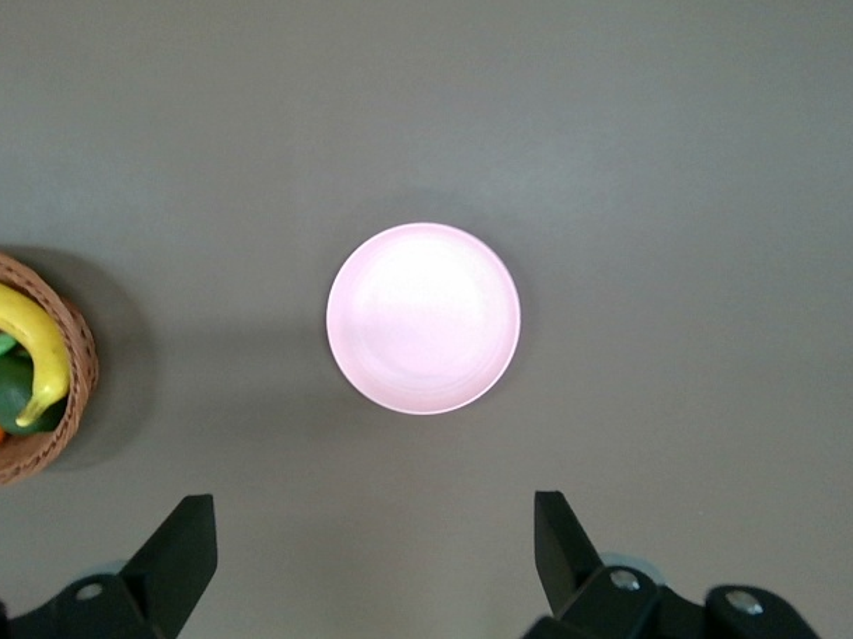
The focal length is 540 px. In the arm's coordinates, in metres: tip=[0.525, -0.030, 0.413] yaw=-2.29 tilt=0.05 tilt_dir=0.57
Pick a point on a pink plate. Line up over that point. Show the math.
Pink plate: at (425, 301)
Where the gripper would land: (417, 322)
Offset right in the image ≈ 0.008 m
Offset up in the image ≈ 0.021 m
Image right, in the arm's axes = (cos(yaw), sin(yaw)) = (cos(-2.29), sin(-2.29)) = (-0.659, -0.752)
Image up, in the arm's axes = (-sin(yaw), cos(yaw)) = (0.752, -0.659)
Move = offset right × image right + offset up × image up = 0.008 × (-0.659, -0.752) + 0.021 × (0.752, -0.659) = (0.011, -0.020) m
New position = tip + move = (0.525, -0.030) + (0.011, -0.020) = (0.536, -0.050) m
Length of the move = √(0.011² + (-0.020)²) = 0.023 m
Lined up to begin with (within 0.02 m)? 0.023 ≥ 0.02, so no
